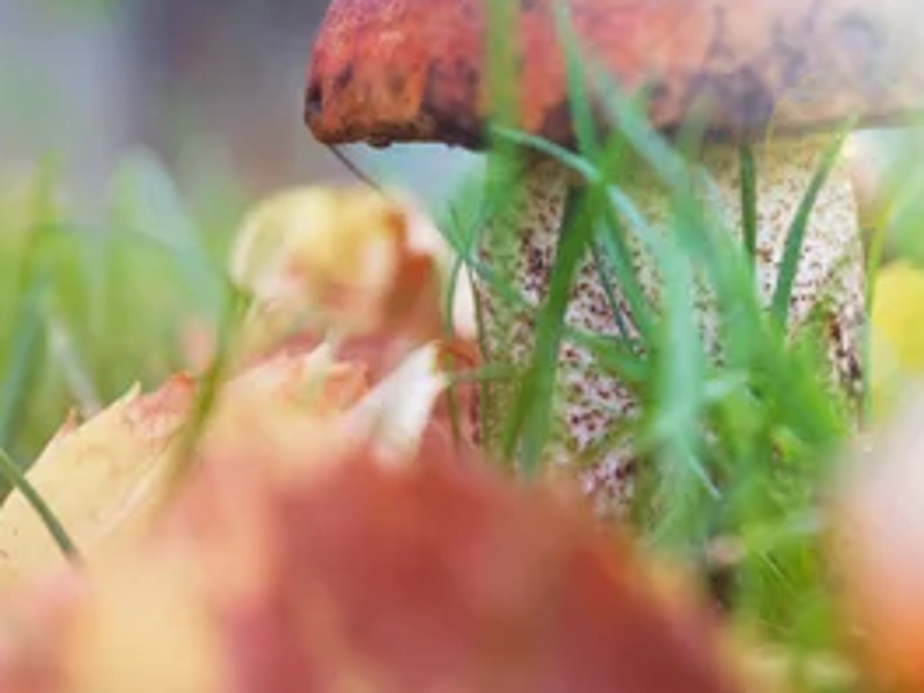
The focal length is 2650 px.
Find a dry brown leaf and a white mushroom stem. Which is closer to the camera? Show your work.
Dry brown leaf: at (243, 418), depth ≈ 28.3 cm
White mushroom stem: at (607, 313), depth ≈ 37.5 cm
Compare the depths: 28.3 < 37.5
Closer to the camera: dry brown leaf
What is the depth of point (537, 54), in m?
0.327
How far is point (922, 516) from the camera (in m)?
0.181
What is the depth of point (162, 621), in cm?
19.1
